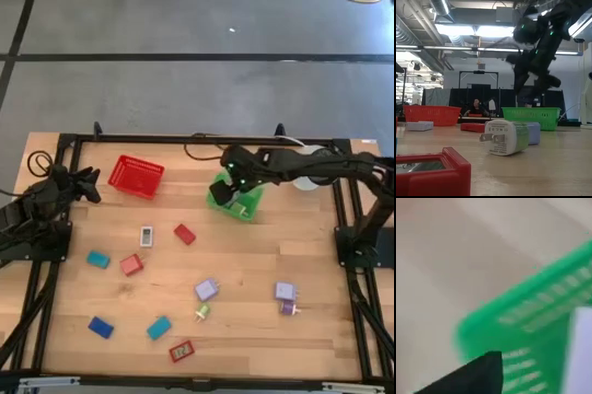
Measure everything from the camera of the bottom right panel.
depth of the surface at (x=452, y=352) 22.8 centimetres.
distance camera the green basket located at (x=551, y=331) 18.9 centimetres.
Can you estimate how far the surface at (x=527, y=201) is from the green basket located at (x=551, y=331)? 8.2 centimetres.
